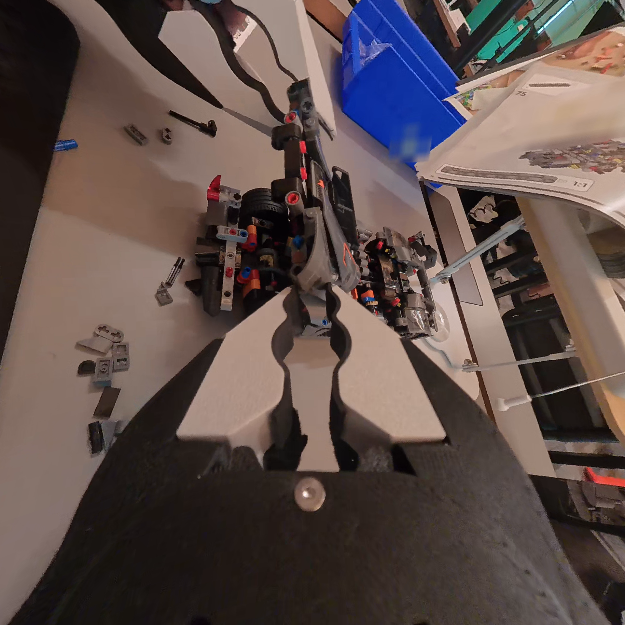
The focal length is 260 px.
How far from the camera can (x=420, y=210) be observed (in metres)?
0.48

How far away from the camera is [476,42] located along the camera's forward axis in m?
0.75

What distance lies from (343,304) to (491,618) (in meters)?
0.09

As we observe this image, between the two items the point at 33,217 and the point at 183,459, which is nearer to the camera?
the point at 183,459

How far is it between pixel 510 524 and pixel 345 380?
0.04 meters

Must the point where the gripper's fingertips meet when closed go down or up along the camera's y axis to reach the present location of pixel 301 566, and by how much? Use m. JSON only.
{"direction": "down", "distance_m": 0.055}

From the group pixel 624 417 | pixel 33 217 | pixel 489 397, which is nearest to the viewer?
pixel 33 217

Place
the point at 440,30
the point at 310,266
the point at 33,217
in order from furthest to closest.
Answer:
the point at 440,30, the point at 33,217, the point at 310,266

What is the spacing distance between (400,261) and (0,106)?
1.062 ft

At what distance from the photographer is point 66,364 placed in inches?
5.89

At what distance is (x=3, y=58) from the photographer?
16.2cm

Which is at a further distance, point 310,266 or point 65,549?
point 310,266

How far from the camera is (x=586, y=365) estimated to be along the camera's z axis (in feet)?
0.70

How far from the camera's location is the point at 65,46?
0.19 metres

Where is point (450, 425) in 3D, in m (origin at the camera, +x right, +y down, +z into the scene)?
(0.035, 0.029, 0.066)

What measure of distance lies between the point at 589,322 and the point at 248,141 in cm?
36.2

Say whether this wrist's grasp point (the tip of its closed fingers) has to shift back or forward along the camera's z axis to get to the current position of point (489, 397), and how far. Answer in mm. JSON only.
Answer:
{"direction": "forward", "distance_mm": 257}

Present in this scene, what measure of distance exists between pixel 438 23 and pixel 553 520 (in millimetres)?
3690

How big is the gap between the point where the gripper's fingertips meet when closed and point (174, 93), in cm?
25.9

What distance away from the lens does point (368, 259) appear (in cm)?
28.8

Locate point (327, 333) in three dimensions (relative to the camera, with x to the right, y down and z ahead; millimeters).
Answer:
(14, 18, 232)

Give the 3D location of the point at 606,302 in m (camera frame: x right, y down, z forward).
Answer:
(0.223, -0.008, 0.199)

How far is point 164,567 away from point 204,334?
170 mm

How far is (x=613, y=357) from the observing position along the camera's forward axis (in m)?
0.20

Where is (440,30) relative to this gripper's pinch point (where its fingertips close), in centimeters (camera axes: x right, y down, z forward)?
(115.7, -253.1, 221.7)

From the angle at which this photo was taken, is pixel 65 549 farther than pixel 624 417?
No

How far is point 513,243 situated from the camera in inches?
86.17
